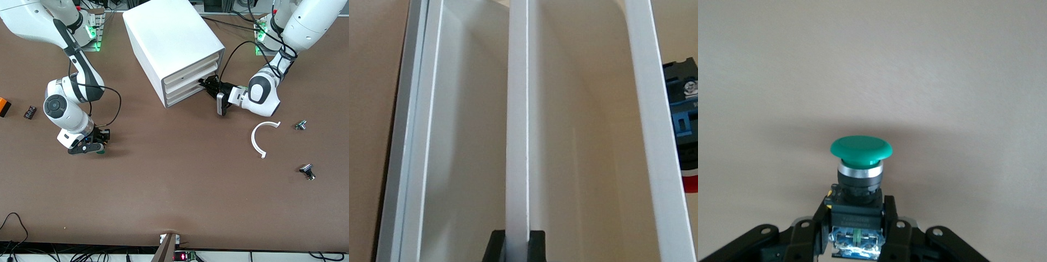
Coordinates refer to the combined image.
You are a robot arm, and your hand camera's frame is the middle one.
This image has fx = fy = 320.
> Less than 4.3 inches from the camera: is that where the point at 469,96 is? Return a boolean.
false
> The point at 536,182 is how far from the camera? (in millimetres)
171 millimetres
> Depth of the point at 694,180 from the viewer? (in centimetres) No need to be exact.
19 centimetres
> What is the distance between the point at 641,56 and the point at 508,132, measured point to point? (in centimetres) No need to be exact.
7 centimetres
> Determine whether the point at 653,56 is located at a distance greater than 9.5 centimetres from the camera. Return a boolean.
true
